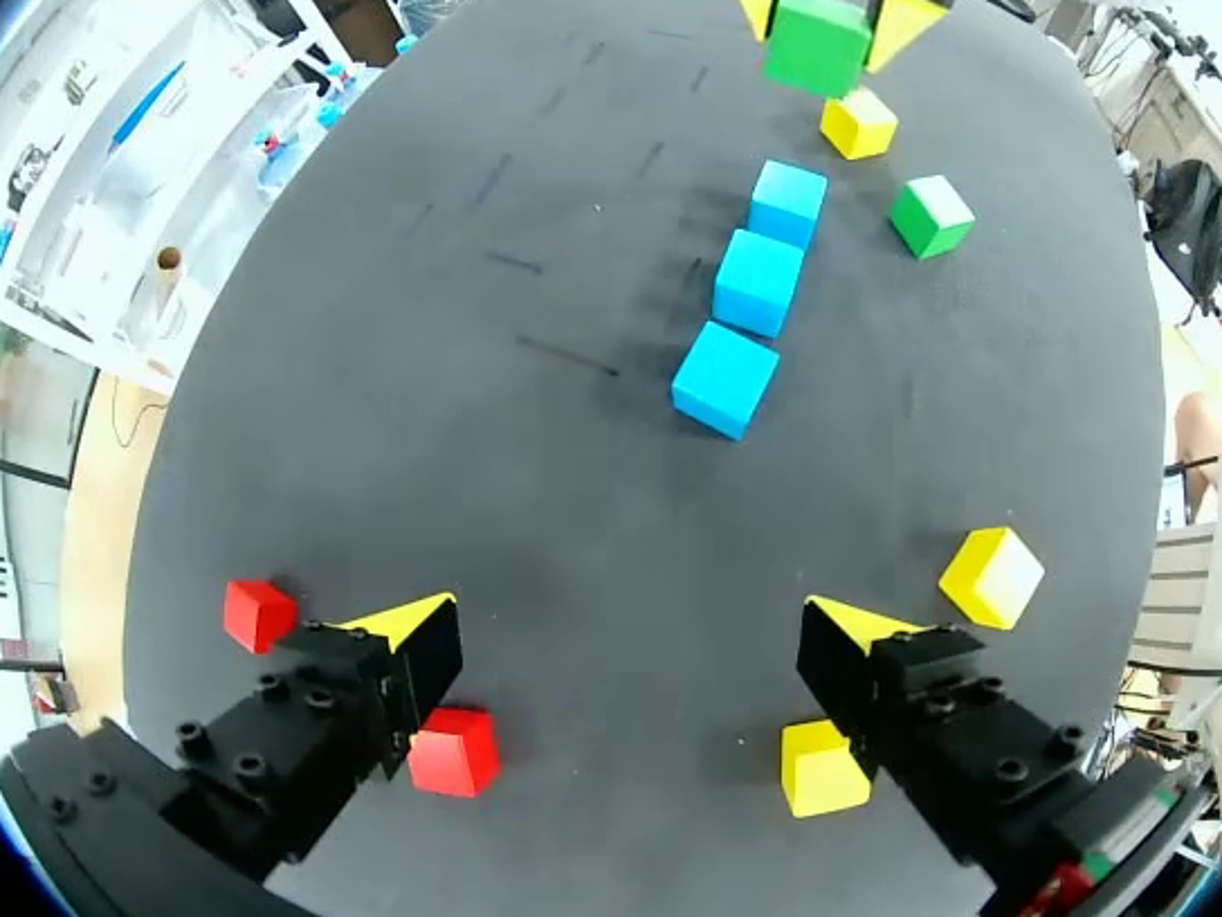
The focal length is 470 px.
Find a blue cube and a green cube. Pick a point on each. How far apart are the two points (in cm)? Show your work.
Blue cube: at (724, 376), depth: about 16.6 cm
Green cube: at (933, 216), depth: about 17.2 cm
Gap across the image: about 13.6 cm
Depth gap = 17.2 - 16.6 = 0.6 cm
Distance = sqrt(gap across the image^2 + depth gap^2) = sqrt(13.6^2 + 0.6^2) = 13.6 cm
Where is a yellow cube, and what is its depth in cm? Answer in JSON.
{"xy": [993, 576], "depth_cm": 13.4}
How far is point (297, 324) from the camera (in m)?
0.23
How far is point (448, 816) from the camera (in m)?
0.16
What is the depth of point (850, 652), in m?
0.08
